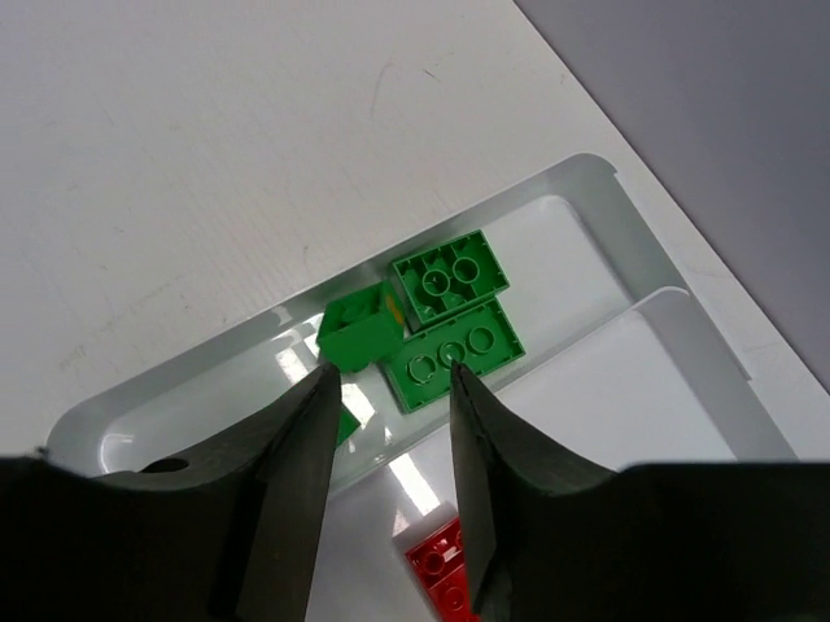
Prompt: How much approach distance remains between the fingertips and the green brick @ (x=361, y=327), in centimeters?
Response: That'd be 3.6 cm.

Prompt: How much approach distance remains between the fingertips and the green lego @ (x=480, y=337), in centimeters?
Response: That'd be 6.5 cm.

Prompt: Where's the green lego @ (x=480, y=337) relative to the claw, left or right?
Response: Right, that's it.

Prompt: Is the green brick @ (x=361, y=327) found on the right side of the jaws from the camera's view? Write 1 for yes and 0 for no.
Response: 0

